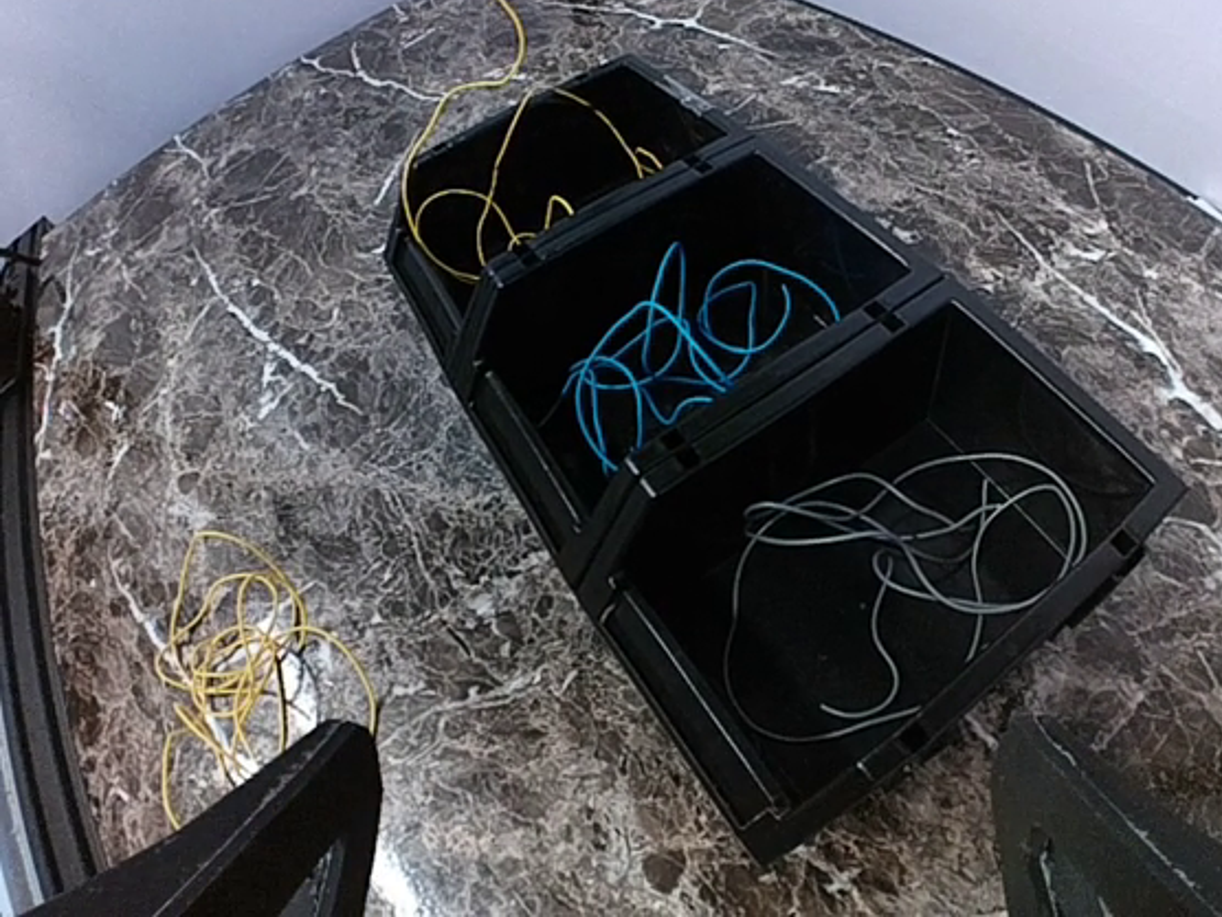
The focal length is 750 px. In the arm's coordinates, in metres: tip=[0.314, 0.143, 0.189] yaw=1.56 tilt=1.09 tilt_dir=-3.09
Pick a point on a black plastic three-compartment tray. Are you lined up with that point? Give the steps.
Black plastic three-compartment tray: at (895, 383)
Going straight down, the gripper lands at: (737, 832)
Error right in the picture ≈ 0.066 m
Error up in the picture ≈ 0.158 m
Picture right, in the arm's axes = (cos(yaw), sin(yaw)) = (cos(1.56), sin(1.56)) = (0.011, 1.000)
Picture up, in the arm's axes = (-sin(yaw), cos(yaw)) = (-1.000, 0.011)
Move = error right × picture right + error up × picture up = 0.066 × (0.011, 1.000) + 0.158 × (-1.000, 0.011) = (-0.157, 0.068) m
Target = tip + move = (0.314, 0.143) + (-0.157, 0.068) = (0.157, 0.211) m
Distance to move = √((-0.157)² + 0.068²) = 0.171 m
Lined up (within 0.02 m)? 0.171 ≥ 0.02, so no
